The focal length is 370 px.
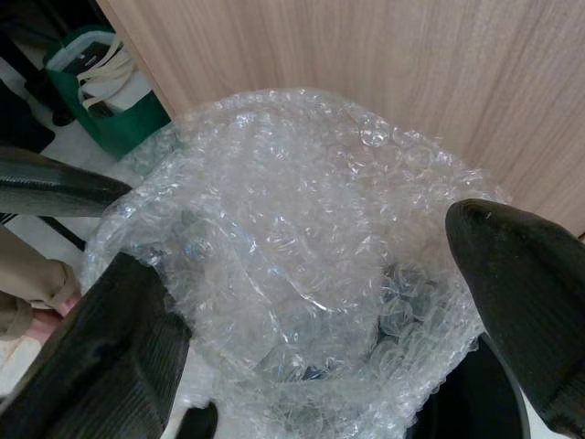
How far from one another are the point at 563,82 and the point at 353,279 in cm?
19.8

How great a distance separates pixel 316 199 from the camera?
0.111m

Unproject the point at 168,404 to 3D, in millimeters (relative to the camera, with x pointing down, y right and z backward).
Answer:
(36, -24, -72)

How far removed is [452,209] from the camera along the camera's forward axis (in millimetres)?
97

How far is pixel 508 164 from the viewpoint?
0.916ft

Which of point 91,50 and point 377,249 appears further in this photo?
point 91,50

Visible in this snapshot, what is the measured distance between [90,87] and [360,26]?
33.96 inches

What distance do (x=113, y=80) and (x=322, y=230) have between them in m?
0.990

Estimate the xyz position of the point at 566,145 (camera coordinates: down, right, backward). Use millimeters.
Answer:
(-47, 176, -241)

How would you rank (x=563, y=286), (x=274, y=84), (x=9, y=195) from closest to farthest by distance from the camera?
(x=563, y=286) → (x=9, y=195) → (x=274, y=84)

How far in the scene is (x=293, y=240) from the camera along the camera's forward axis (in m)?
0.102

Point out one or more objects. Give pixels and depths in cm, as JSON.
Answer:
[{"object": "bubble wrap", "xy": [302, 247], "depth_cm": 10.3}]

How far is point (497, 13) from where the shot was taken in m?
0.204

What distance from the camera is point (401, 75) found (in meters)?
0.269

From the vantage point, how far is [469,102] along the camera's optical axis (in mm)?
254

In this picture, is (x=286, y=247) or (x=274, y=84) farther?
(x=274, y=84)

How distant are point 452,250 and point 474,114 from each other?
200mm

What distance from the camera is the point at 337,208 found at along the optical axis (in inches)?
4.41
